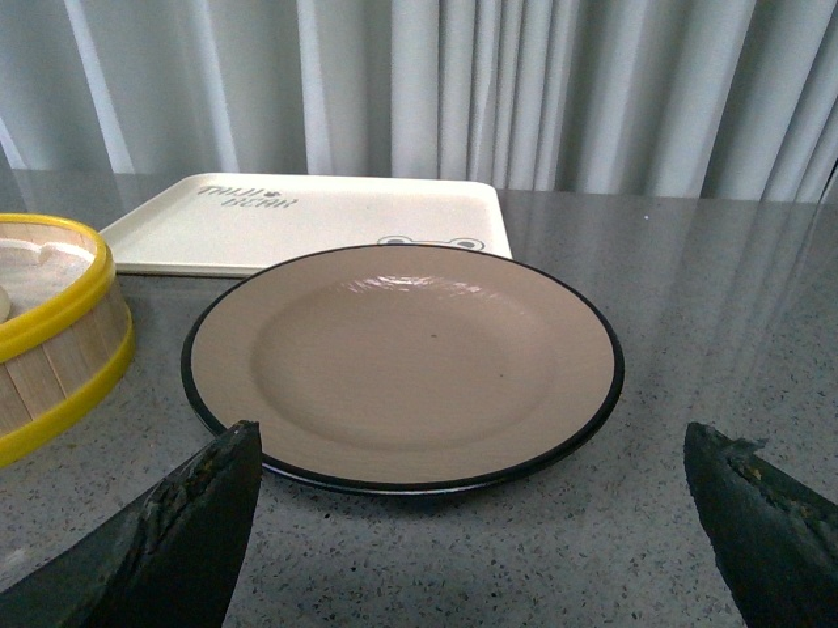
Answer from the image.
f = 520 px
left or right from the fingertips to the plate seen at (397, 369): left
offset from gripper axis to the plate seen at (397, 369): 0.02 meters to the left / 0.11 meters down
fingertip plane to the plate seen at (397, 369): 0.17 meters
